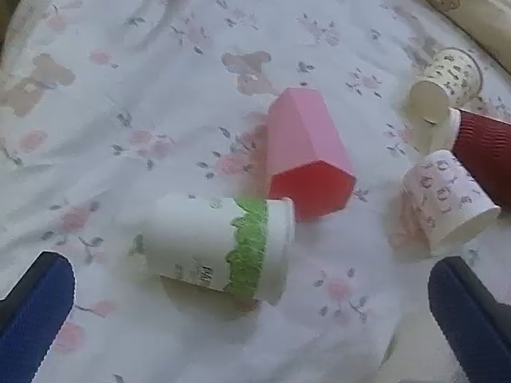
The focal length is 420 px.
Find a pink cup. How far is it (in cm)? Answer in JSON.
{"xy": [306, 153], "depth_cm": 28.6}
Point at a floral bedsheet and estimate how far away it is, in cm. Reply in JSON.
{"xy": [180, 7], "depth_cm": 42.5}
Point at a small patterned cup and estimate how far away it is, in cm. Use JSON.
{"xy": [447, 82], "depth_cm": 40.3}
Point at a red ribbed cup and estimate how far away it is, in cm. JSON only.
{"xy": [507, 158], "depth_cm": 34.7}
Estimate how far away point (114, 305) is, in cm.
24.2
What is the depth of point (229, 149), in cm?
34.5
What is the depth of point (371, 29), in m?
0.506
